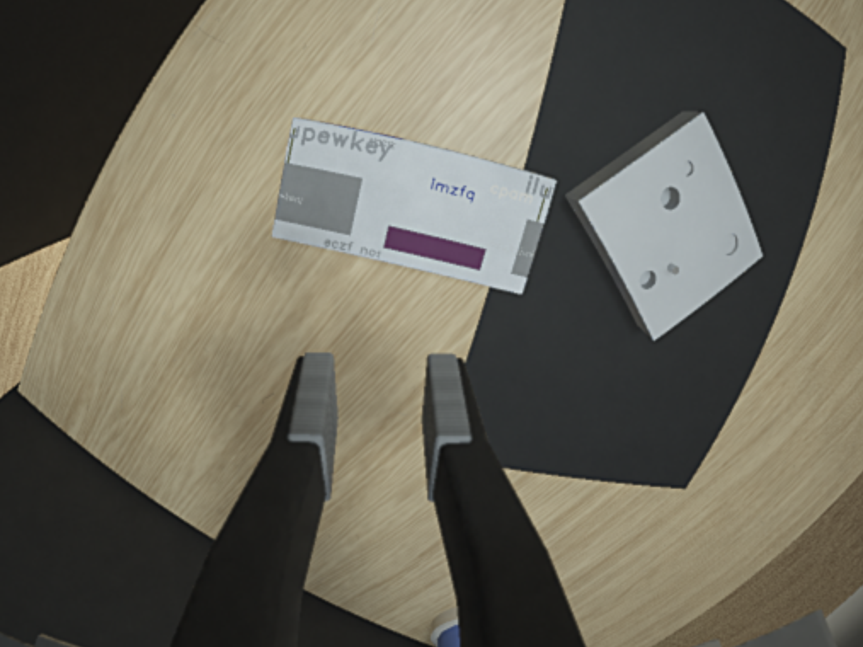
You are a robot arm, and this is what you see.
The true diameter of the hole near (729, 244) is 1.7 centimeters.
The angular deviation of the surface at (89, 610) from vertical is 0°.
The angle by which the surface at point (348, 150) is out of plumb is 90°.
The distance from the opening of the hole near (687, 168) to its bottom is 0.4 centimeters.
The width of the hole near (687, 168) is 1.0 centimeters.
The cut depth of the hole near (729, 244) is 0.3 centimeters.
